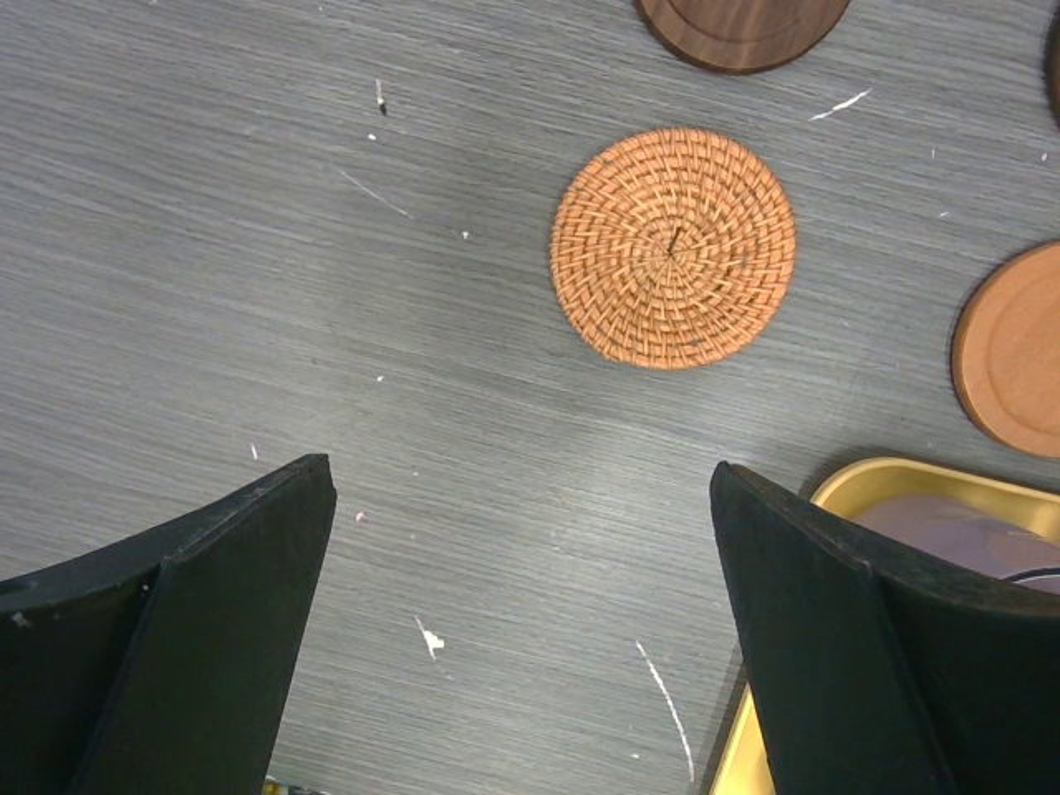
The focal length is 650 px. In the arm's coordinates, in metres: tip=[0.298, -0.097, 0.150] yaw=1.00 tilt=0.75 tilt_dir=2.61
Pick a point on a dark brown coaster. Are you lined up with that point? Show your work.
Dark brown coaster: at (741, 37)
Where the gripper would land if lowered vertically: (533, 398)
Offset right in the image ≈ 0.078 m
Offset up in the image ≈ 0.144 m
Image right, in the arm's axes = (cos(yaw), sin(yaw)) = (cos(1.00), sin(1.00)) = (0.540, 0.841)
Image up, in the arm's axes = (-sin(yaw), cos(yaw)) = (-0.841, 0.540)
Move = offset right × image right + offset up × image up = 0.078 × (0.540, 0.841) + 0.144 × (-0.841, 0.540) = (-0.079, 0.143) m
Goal = tip + move = (0.298, -0.097) + (-0.079, 0.143) = (0.219, 0.046) m
Distance to move = √((-0.079)² + 0.143²) = 0.163 m
Lined up (within 0.02 m)? 0.163 ≥ 0.02, so no
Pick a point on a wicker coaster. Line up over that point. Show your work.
Wicker coaster: at (674, 227)
Where the gripper would land if lowered vertically: (533, 398)
Offset right in the image ≈ 0.057 m
Offset up in the image ≈ 0.072 m
Image right, in the arm's axes = (cos(yaw), sin(yaw)) = (cos(1.00), sin(1.00)) = (0.540, 0.841)
Image up, in the arm's axes = (-sin(yaw), cos(yaw)) = (-0.841, 0.540)
Move = offset right × image right + offset up × image up = 0.057 × (0.540, 0.841) + 0.072 × (-0.841, 0.540) = (-0.030, 0.087) m
Goal = tip + move = (0.298, -0.097) + (-0.030, 0.087) = (0.268, -0.010) m
Distance to move = √((-0.030)² + 0.087²) = 0.092 m
Already lined up (within 0.02 m)? 0.092 ≥ 0.02, so no
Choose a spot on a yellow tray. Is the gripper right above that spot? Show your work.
Yellow tray: at (870, 481)
Where the gripper would land if lowered vertically: (533, 398)
Offset right in the image ≈ 0.143 m
Offset up in the image ≈ -0.030 m
Image right, in the arm's axes = (cos(yaw), sin(yaw)) = (cos(1.00), sin(1.00)) = (0.540, 0.841)
Image up, in the arm's axes = (-sin(yaw), cos(yaw)) = (-0.841, 0.540)
Move = offset right × image right + offset up × image up = 0.143 × (0.540, 0.841) + (-0.030) × (-0.841, 0.540) = (0.102, 0.104) m
Goal = tip + move = (0.298, -0.097) + (0.102, 0.104) = (0.400, 0.007) m
Distance to move = √(0.102² + 0.104²) = 0.146 m
Lined up (within 0.02 m)? 0.146 ≥ 0.02, so no
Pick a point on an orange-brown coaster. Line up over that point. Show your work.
Orange-brown coaster: at (1006, 340)
Where the gripper would land if lowered vertically: (533, 398)
Offset right in the image ≈ 0.193 m
Offset up in the image ≈ 0.029 m
Image right, in the arm's axes = (cos(yaw), sin(yaw)) = (cos(1.00), sin(1.00)) = (0.540, 0.841)
Image up, in the arm's axes = (-sin(yaw), cos(yaw)) = (-0.841, 0.540)
Move = offset right × image right + offset up × image up = 0.193 × (0.540, 0.841) + 0.029 × (-0.841, 0.540) = (0.080, 0.178) m
Goal = tip + move = (0.298, -0.097) + (0.080, 0.178) = (0.378, 0.081) m
Distance to move = √(0.080² + 0.178²) = 0.195 m
Already lined up (within 0.02 m)? 0.195 ≥ 0.02, so no
